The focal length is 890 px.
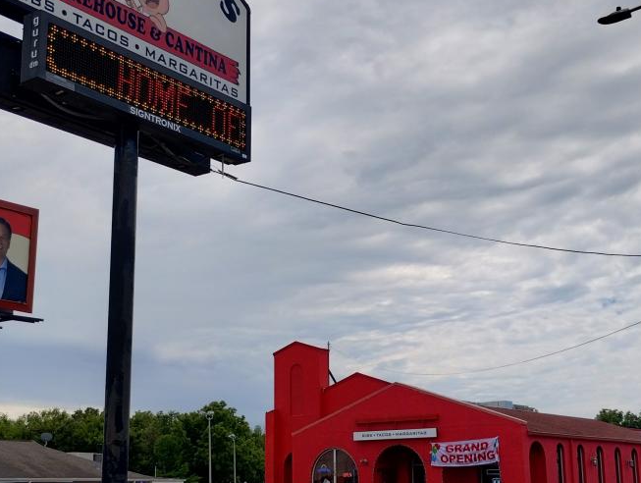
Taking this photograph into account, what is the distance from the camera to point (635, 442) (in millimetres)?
45881

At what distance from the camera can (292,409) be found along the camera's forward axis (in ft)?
151

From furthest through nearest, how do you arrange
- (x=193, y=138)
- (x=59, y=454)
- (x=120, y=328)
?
(x=59, y=454) → (x=193, y=138) → (x=120, y=328)

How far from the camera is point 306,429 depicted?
42.4 m

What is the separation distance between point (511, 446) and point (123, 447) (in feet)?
105

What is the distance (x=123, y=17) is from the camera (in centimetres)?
768

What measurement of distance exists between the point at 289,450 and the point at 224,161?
130 ft

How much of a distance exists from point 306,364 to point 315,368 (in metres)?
0.55

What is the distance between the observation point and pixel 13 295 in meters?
32.3

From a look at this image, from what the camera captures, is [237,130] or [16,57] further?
[237,130]

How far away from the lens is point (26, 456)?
55213 millimetres

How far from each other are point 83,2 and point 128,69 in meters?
0.66

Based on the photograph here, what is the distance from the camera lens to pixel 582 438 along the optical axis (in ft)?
132

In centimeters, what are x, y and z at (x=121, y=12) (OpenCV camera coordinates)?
(-171, -196, 770)

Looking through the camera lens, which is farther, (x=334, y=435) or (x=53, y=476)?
(x=53, y=476)

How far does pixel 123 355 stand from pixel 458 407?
3277 cm

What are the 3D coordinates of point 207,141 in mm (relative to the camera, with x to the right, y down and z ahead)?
(-1020, -897, 8075)

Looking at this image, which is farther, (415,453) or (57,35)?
(415,453)

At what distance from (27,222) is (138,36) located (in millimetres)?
27336

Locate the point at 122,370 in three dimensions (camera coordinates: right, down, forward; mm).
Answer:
(-1438, 937, 6448)

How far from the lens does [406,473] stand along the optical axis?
41.2 meters

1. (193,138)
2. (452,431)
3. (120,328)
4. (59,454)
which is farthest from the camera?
(59,454)

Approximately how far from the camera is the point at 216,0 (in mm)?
8825
